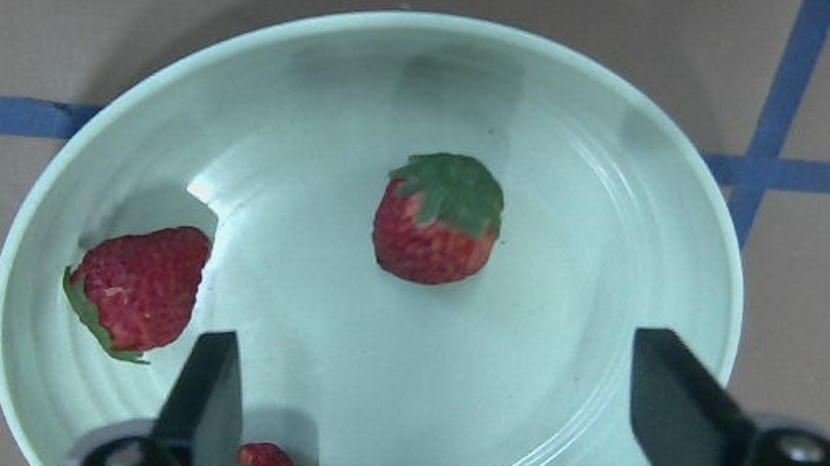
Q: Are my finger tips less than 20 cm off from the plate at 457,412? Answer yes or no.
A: yes
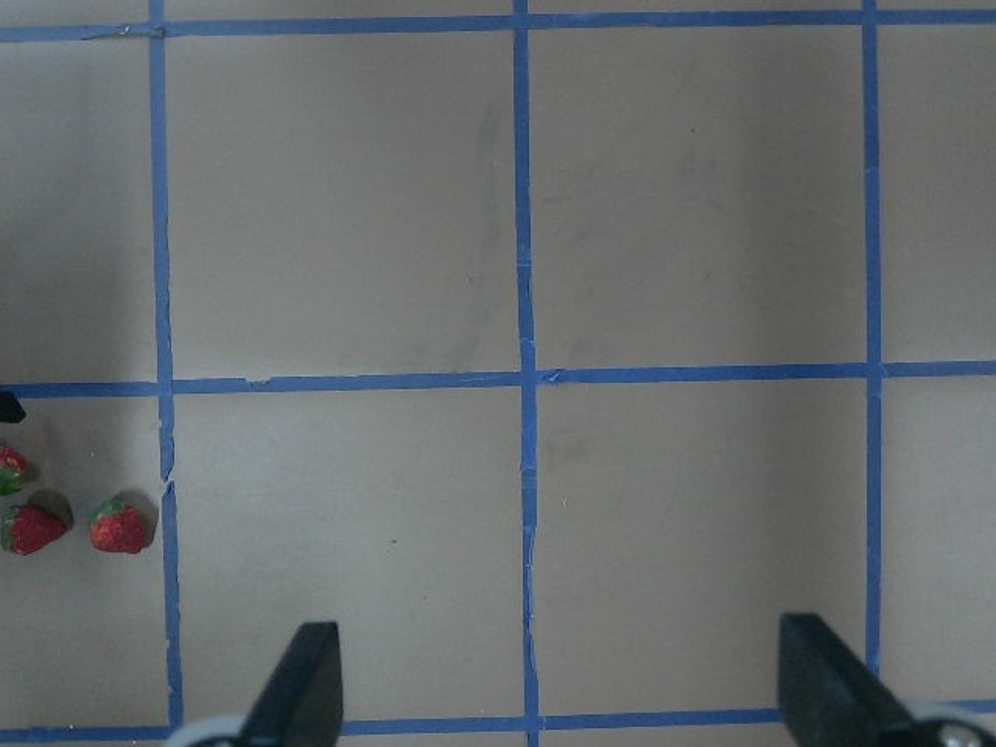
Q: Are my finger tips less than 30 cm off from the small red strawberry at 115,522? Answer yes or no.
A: no
